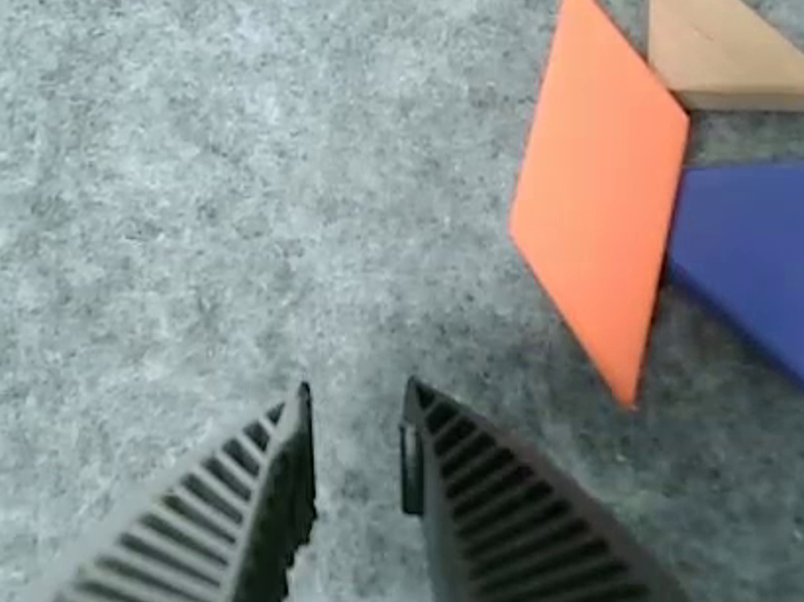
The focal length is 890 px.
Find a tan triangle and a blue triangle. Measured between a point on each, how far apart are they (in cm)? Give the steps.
Tan triangle: at (720, 46), depth ~ 15.0 cm
Blue triangle: at (801, 285), depth ~ 14.0 cm
Gap in the image plane ~ 4.1 cm
Depth gap = 15.0 - 14.0 = 1.0 cm
Total distance = sqrt(gap in the image plane**2 + depth gap**2) = sqrt(4.1**2 + 1.0**2) = 4.2 cm
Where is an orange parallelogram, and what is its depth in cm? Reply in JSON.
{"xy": [603, 185], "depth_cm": 15.0}
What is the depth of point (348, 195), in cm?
16.6
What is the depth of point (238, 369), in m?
0.16
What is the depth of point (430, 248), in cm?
16.2
